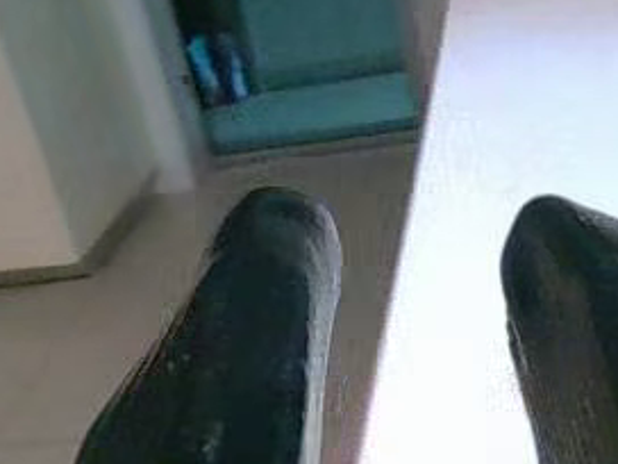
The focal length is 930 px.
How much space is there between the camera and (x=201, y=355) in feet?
0.230

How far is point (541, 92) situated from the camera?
1.341 feet

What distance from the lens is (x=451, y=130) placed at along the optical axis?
39.5 cm

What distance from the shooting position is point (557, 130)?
36.7 cm
